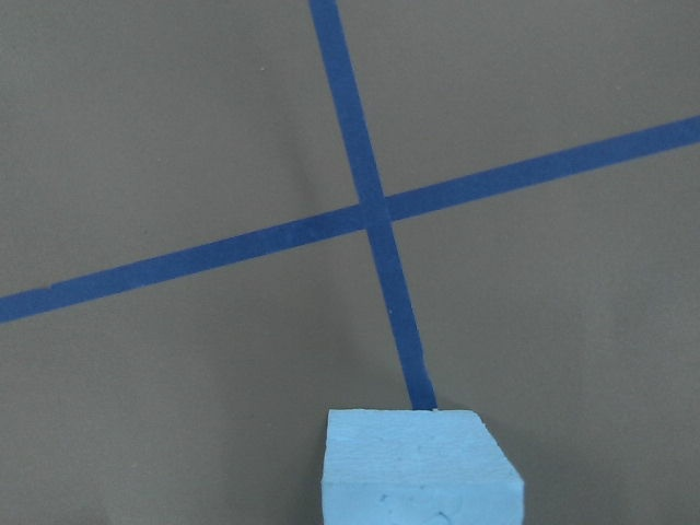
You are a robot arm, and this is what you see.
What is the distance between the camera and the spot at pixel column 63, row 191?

198 millimeters

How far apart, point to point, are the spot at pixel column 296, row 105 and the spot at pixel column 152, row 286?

91 millimeters

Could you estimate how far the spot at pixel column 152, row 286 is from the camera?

201 millimeters

